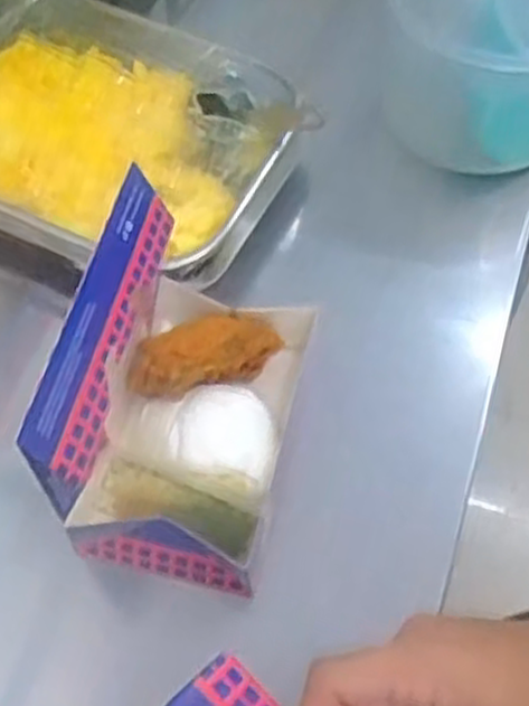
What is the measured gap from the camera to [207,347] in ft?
1.764

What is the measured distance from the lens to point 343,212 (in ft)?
2.417

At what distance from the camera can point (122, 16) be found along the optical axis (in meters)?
0.687

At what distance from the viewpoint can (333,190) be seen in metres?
0.726

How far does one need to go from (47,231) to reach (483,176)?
338mm

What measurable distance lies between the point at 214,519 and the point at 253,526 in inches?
0.90

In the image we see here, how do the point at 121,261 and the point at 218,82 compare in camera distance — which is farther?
the point at 218,82

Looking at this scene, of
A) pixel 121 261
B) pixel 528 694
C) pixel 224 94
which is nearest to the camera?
pixel 528 694

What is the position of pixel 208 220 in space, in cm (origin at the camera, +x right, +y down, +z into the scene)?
(-3.8, -9.3, 60.2)

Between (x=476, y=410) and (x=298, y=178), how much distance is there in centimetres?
28.5

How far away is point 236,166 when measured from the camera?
62.3 cm

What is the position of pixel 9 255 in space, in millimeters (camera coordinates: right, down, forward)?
(-197, -77, 679)

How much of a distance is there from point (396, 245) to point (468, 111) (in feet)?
0.500

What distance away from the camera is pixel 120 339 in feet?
1.532

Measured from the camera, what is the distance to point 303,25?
39.51 inches

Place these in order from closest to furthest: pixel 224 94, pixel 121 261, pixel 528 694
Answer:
pixel 528 694
pixel 121 261
pixel 224 94

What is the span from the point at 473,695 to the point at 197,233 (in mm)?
354

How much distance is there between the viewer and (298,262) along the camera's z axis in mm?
777

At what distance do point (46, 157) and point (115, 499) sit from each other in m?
0.284

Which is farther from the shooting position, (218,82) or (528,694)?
(218,82)

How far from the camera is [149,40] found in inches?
26.90

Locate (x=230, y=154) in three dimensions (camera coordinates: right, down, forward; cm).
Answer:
(-2.4, -14.5, 62.6)
